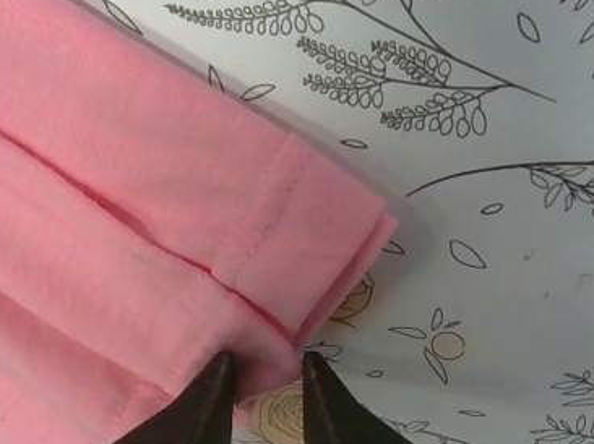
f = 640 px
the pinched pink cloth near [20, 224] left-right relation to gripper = left
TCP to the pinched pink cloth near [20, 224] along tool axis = 2.1 cm
